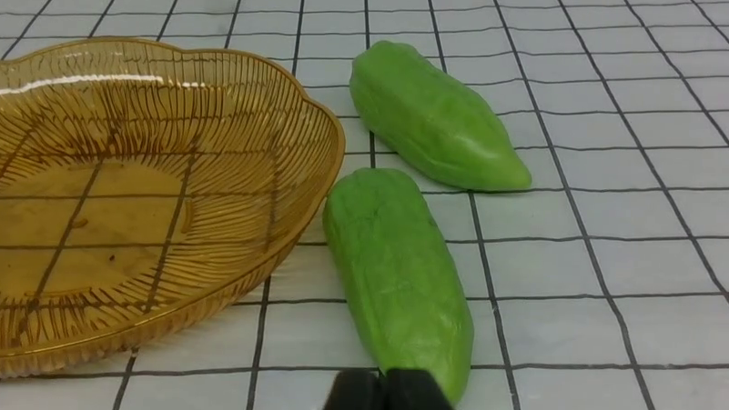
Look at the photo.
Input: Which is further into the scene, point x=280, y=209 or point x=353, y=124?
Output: point x=353, y=124
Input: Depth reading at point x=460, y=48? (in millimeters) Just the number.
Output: 567
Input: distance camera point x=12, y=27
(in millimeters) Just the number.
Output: 594
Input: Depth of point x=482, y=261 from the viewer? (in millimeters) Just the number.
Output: 376
